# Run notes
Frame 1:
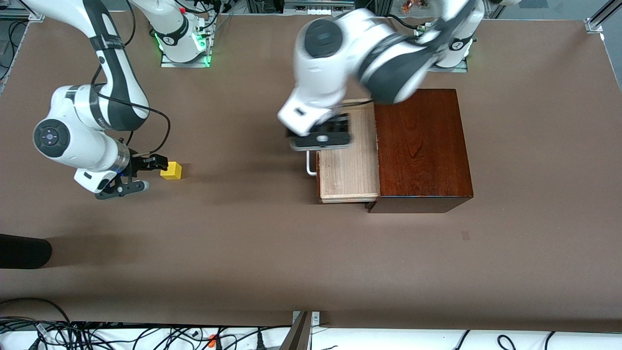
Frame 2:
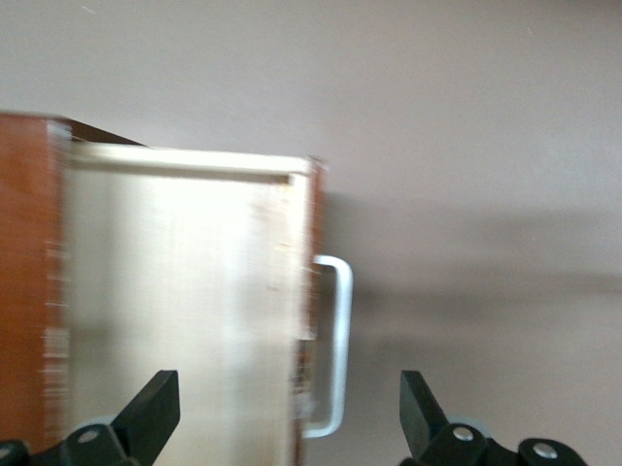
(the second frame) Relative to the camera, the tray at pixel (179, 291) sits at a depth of 34 cm.
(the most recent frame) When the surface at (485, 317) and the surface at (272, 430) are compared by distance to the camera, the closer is the surface at (272, 430).
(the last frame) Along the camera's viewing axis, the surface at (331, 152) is 45 cm out.
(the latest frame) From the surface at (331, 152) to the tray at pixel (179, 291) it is 24 cm.
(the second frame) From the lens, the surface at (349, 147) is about 45 cm away.
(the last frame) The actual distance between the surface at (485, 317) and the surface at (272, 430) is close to 29 cm.
